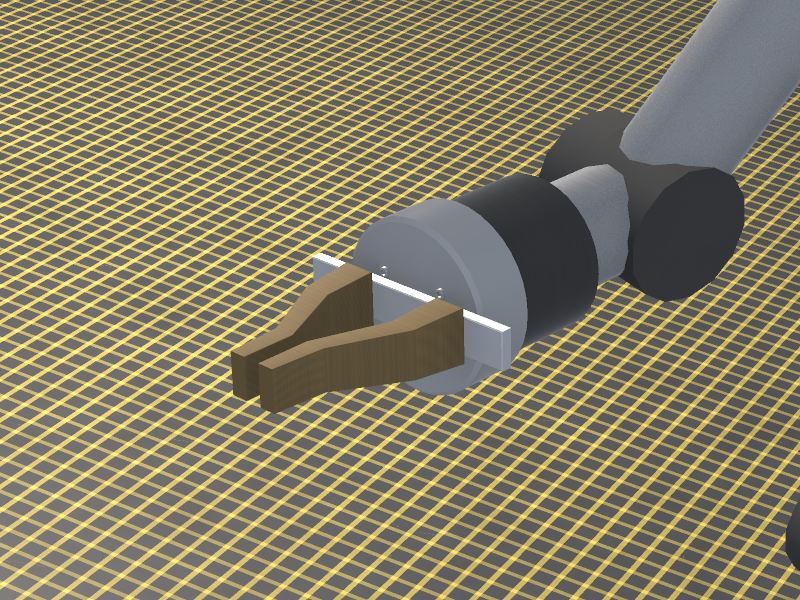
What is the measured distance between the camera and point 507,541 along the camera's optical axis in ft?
4.948

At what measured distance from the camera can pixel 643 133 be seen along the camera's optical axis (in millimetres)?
1118

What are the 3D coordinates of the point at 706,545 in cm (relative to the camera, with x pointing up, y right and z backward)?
(-15.6, 19.4, -153.1)

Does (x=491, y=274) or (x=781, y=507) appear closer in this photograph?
(x=491, y=274)

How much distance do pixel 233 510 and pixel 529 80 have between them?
0.838 m

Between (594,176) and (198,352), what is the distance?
2.045 ft

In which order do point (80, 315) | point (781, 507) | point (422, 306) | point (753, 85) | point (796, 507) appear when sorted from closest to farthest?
point (422, 306), point (753, 85), point (796, 507), point (781, 507), point (80, 315)

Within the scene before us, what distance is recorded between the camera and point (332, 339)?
100.2 centimetres

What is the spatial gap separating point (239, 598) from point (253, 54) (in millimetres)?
896

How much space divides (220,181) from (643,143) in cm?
87.5

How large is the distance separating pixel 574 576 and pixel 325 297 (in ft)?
1.626

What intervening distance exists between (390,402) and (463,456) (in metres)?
0.081

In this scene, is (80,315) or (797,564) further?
(80,315)

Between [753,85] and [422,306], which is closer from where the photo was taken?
[422,306]

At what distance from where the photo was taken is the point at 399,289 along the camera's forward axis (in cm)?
104.7

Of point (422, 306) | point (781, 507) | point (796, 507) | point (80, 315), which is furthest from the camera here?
point (80, 315)

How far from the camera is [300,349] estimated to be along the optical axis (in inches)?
39.17

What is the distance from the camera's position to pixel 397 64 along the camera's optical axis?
2.237 metres

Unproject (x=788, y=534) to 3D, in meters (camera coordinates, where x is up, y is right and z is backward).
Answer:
(-0.127, 0.210, -1.306)

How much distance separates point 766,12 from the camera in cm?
107.7

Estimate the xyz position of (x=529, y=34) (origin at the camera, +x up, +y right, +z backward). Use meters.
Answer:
(0.259, 0.126, -2.352)

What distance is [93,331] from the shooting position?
5.564 ft

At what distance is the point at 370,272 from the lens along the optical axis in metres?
1.055
